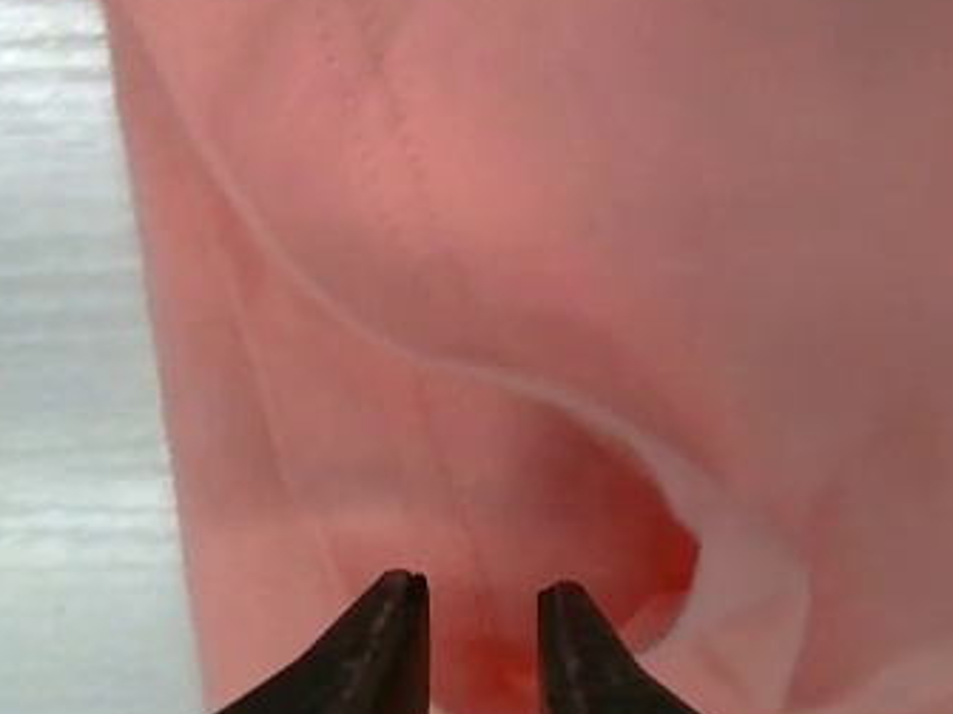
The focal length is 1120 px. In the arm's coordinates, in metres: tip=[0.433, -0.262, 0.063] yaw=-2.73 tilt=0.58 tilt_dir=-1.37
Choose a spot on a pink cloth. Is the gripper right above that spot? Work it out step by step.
Pink cloth: pixel (749, 203)
Where the gripper would land: (463, 503)
Gap right in the image ≈ 0.045 m
Gap up in the image ≈ 0.047 m
Image right, in the arm's axes = (cos(yaw), sin(yaw)) = (cos(-2.73), sin(-2.73)) = (-0.916, -0.400)
Image up, in the arm's axes = (-sin(yaw), cos(yaw)) = (0.400, -0.916)
Move = gap right × image right + gap up × image up = 0.045 × (-0.916, -0.400) + 0.047 × (0.400, -0.916) = (-0.022, -0.061) m
Goal = tip + move = (0.433, -0.262) + (-0.022, -0.061) = (0.411, -0.323) m
Length of the move = √((-0.022)² + (-0.061)²) = 0.065 m
Lined up (within 0.02 m)? 0.065 ≥ 0.02, so no
